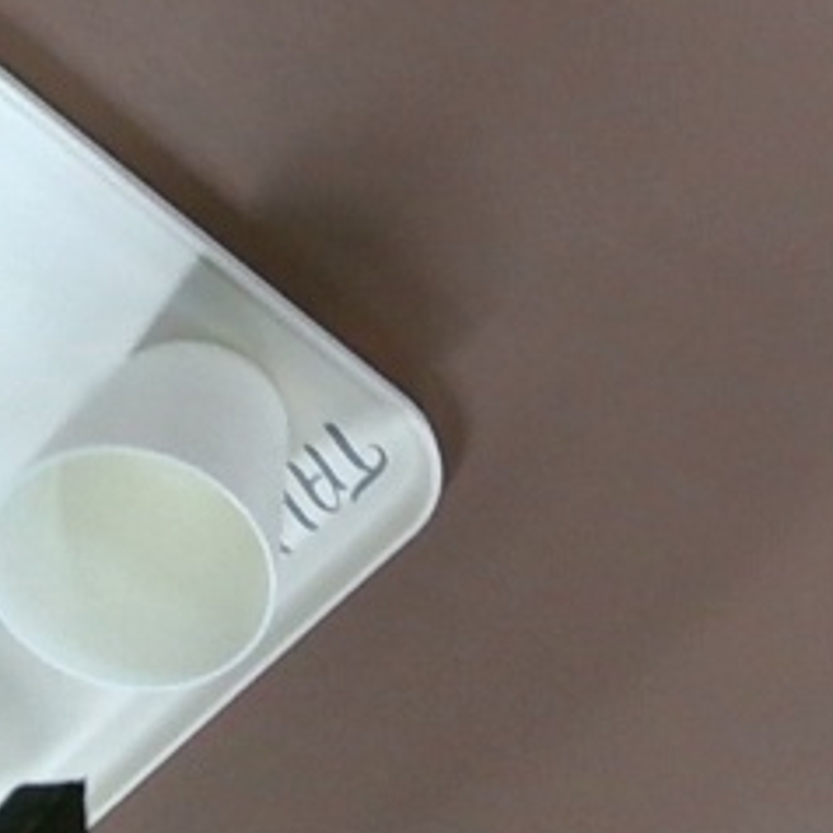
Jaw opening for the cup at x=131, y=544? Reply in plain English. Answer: To grasp the cup at x=131, y=544, the gripper must open about 6.9 cm.
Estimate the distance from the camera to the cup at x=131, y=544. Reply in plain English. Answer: The photo places the cup at x=131, y=544 at a depth of 38.1 cm.
